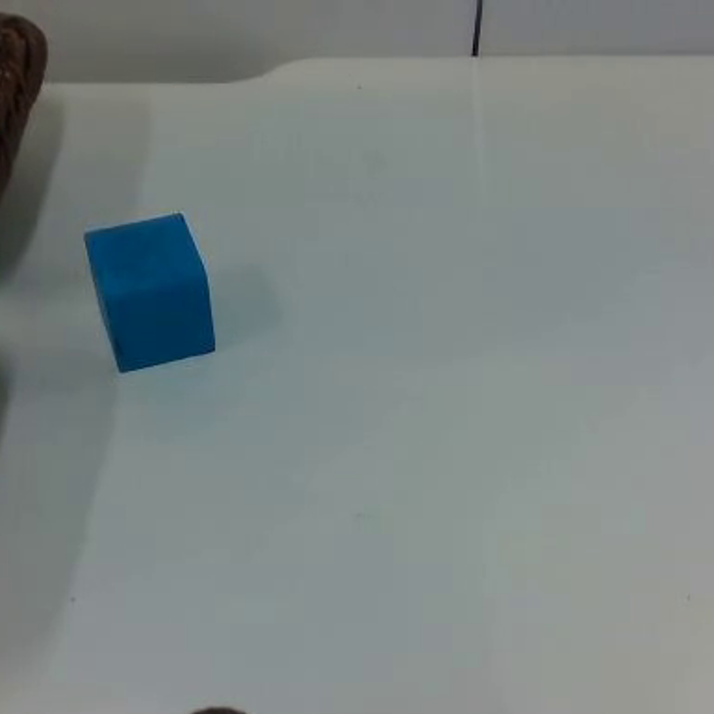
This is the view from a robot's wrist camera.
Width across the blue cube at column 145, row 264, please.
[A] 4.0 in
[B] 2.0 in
B
